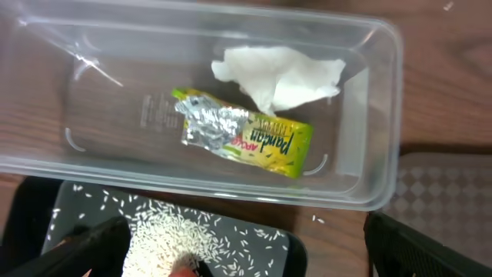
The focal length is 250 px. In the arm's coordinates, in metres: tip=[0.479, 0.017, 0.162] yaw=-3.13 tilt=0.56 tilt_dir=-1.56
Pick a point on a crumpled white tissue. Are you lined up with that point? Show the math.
Crumpled white tissue: pixel (280, 77)
Spot straight below the gripper: (246, 201)
Gap right in the image: about 0.028 m
Gap up in the image: about 0.100 m
Image right, in the arm's axes = (cos(yaw), sin(yaw)) = (cos(-3.13), sin(-3.13)) = (-1.000, -0.012)
Image up, in the arm's axes = (-sin(yaw), cos(yaw)) = (0.012, -1.000)
Move = gap right * image right + gap up * image up = 0.028 * (-1.000, -0.012) + 0.100 * (0.012, -1.000) = (-0.027, -0.100) m
Goal = tip + move = (0.479, 0.017) + (-0.027, -0.100) = (0.452, -0.083) m
Length of the move = sqrt((-0.027)^2 + (-0.100)^2) = 0.104 m
Lined up (within 0.02 m)? 0.104 >= 0.02, so no
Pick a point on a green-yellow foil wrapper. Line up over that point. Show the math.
Green-yellow foil wrapper: pixel (246, 134)
Spot straight below the gripper: (246, 201)
Gap right in the image: about -0.001 m
Gap up in the image: about 0.055 m
Image right, in the arm's axes = (cos(yaw), sin(yaw)) = (cos(-3.13), sin(-3.13)) = (-1.000, -0.012)
Image up, in the arm's axes = (-sin(yaw), cos(yaw)) = (0.012, -1.000)
Move = gap right * image right + gap up * image up = -0.001 * (-1.000, -0.012) + 0.055 * (0.012, -1.000) = (0.002, -0.055) m
Goal = tip + move = (0.479, 0.017) + (0.002, -0.055) = (0.481, -0.038) m
Length of the move = sqrt(0.002^2 + (-0.055)^2) = 0.055 m
Lined up before the move (within 0.02 m)? 0.055 >= 0.02, so no
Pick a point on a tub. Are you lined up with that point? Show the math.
Tub: pixel (116, 46)
Spot straight below the gripper: (246, 201)
Gap right in the image: about -0.137 m
Gap up in the image: about 0.145 m
Image right, in the arm's axes = (cos(yaw), sin(yaw)) = (cos(-3.13), sin(-3.13)) = (-1.000, -0.012)
Image up, in the arm's axes = (-sin(yaw), cos(yaw)) = (0.012, -1.000)
Move = gap right * image right + gap up * image up = -0.137 * (-1.000, -0.012) + 0.145 * (0.012, -1.000) = (0.139, -0.143) m
Goal = tip + move = (0.479, 0.017) + (0.139, -0.143) = (0.618, -0.126) m
Length of the move = sqrt(0.139^2 + (-0.143)^2) = 0.199 m
Lined up (within 0.02 m)? 0.199 >= 0.02, so no
